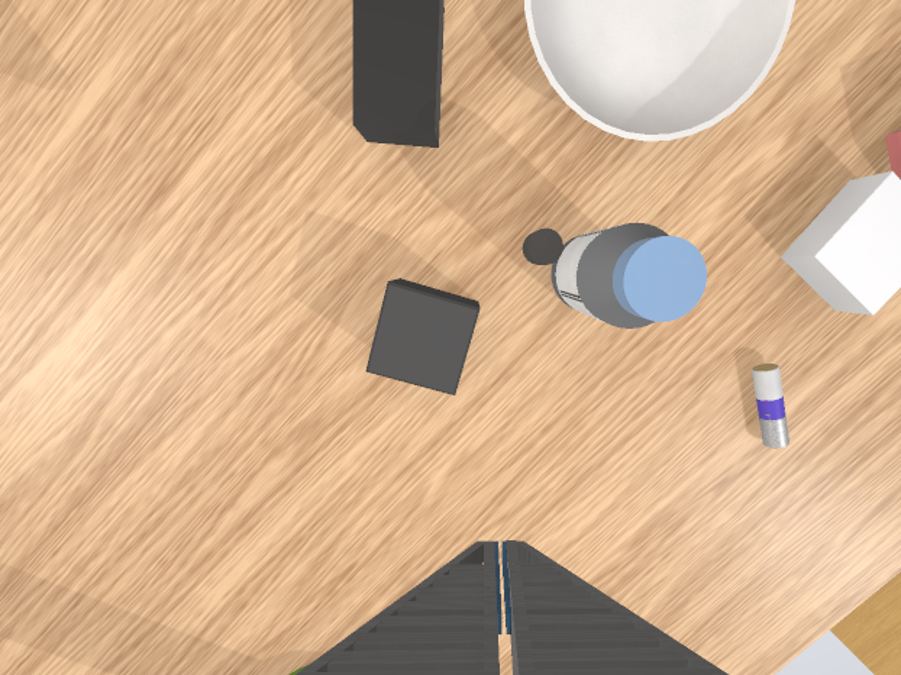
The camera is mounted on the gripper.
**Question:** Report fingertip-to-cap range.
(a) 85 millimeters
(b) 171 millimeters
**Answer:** (b)

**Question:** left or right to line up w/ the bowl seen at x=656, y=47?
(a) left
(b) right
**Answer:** (b)

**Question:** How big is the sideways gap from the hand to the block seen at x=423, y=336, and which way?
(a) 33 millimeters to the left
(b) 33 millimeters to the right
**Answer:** (a)

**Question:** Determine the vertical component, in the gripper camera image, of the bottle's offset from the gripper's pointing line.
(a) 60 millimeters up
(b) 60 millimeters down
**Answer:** (a)

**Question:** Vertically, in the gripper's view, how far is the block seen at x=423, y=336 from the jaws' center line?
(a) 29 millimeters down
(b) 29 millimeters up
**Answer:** (b)

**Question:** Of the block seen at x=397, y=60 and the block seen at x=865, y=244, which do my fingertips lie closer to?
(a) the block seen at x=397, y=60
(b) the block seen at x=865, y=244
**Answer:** (a)

